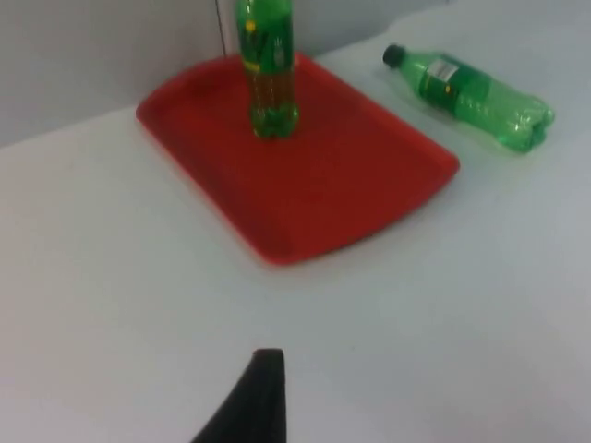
Suppose two grippers wait at opposite side edges of the image. Which one, right or left, has the shorter reach to the bottle at (450, 85)?
a. right
b. left
-> a
Suppose someone pokes the black cap at (394, 54) so it slides right in the picture; does it go away from the centre or toward the centre of the frame?
a. toward the centre
b. away from the centre
-> b
